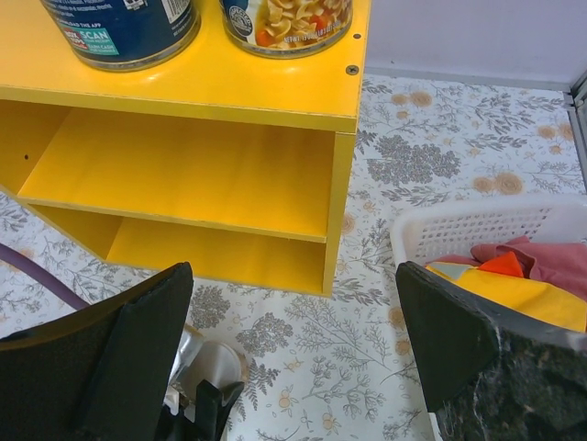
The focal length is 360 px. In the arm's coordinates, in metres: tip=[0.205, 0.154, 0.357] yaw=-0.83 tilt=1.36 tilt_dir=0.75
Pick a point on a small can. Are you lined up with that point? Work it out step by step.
Small can: pixel (123, 36)
Going straight down, the gripper lands at: (312, 368)
Gap right in the picture ≈ -0.094 m
Gap up in the picture ≈ 0.132 m
Picture right, in the arm's axes = (cos(yaw), sin(yaw)) = (cos(-0.83), sin(-0.83)) = (0.675, -0.738)
Picture up, in the arm's axes = (-sin(yaw), cos(yaw)) = (0.738, 0.675)
Move = gap right × picture right + gap up × picture up = -0.094 × (0.675, -0.738) + 0.132 × (0.738, 0.675) = (0.034, 0.158) m
New position = tip + move = (0.205, 0.154) + (0.034, 0.158) = (0.239, 0.312) m
Distance to move = √(0.034² + 0.158²) = 0.162 m
Lined up (within 0.02 m)? 0.162 ≥ 0.02, so no
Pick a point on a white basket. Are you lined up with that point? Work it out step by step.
White basket: pixel (428, 233)
Going straight down, the gripper lands at: (312, 368)
Gap right in the picture ≈ 0.155 m
Gap up in the picture ≈ 0.155 m
Picture right, in the arm's axes = (cos(yaw), sin(yaw)) = (cos(-0.83), sin(-0.83)) = (0.675, -0.738)
Picture up, in the arm's axes = (-sin(yaw), cos(yaw)) = (0.738, 0.675)
Move = gap right × picture right + gap up × picture up = 0.155 × (0.675, -0.738) + 0.155 × (0.738, 0.675) = (0.219, -0.010) m
New position = tip + move = (0.205, 0.154) + (0.219, -0.010) = (0.424, 0.144) m
Distance to move = √(0.219² + (-0.010)²) = 0.219 m
Lined up (within 0.02 m)? 0.219 ≥ 0.02, so no
